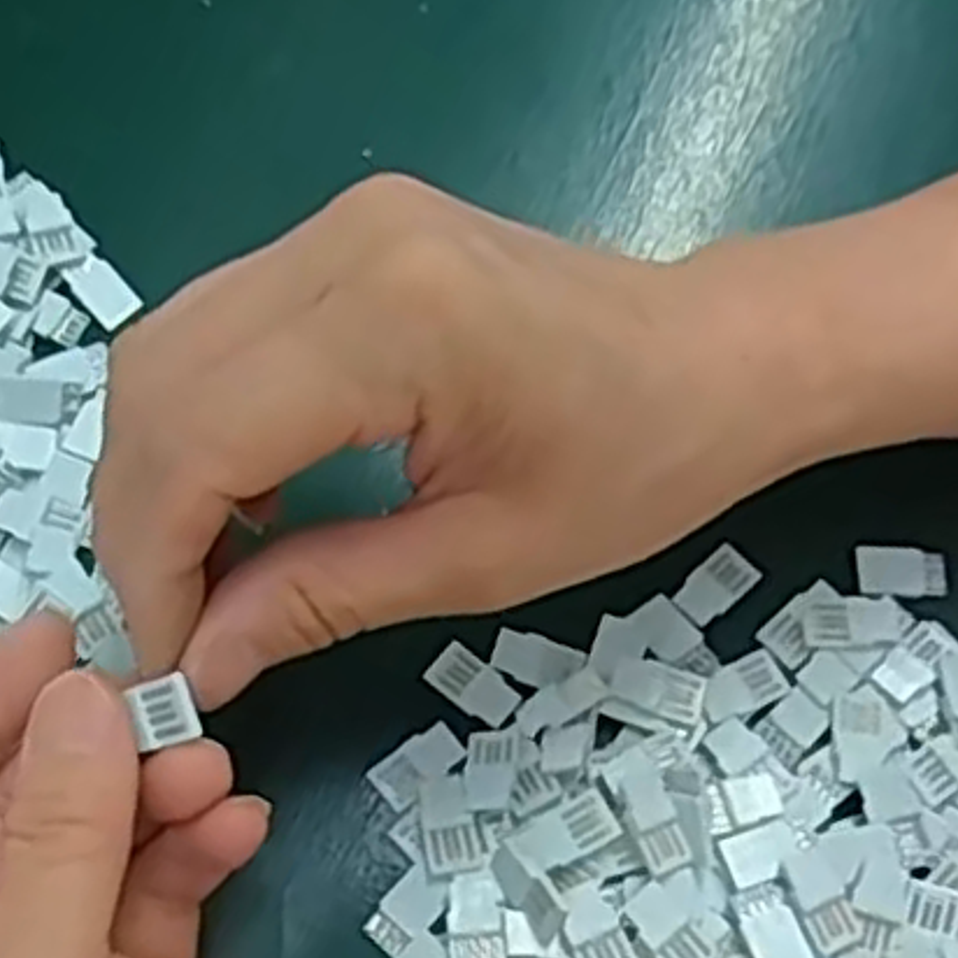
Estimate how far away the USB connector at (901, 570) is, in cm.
31.5
